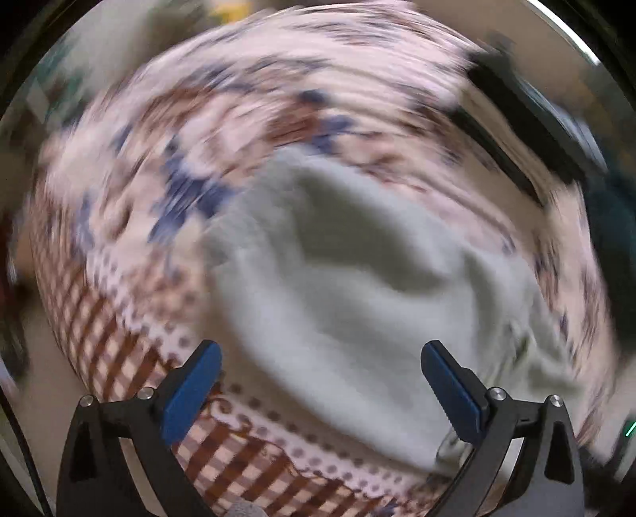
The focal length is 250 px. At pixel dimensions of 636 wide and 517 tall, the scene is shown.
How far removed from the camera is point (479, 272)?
0.229 m

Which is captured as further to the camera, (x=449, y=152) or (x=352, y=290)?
(x=449, y=152)

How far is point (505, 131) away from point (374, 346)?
43.6 centimetres

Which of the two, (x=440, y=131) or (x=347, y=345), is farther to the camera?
(x=440, y=131)

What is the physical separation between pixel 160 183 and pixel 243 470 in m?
0.331

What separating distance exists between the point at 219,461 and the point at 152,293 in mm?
181

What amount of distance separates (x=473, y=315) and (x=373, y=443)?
173 mm

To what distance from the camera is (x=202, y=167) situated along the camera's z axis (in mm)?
254

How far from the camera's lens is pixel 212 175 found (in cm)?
25.3

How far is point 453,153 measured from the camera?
0.319 m

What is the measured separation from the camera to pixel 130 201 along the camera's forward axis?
22.7 centimetres

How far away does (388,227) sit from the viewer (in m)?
0.207

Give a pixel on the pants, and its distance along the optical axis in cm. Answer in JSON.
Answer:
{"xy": [358, 302], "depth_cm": 21.4}

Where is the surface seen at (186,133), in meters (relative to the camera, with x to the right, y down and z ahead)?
(-0.185, -0.190, 0.265)

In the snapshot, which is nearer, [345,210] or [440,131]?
[345,210]

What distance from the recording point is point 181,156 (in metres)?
0.254

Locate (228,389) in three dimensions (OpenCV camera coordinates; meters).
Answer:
(-0.084, 0.110, 0.194)

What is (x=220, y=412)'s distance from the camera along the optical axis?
18.6 cm
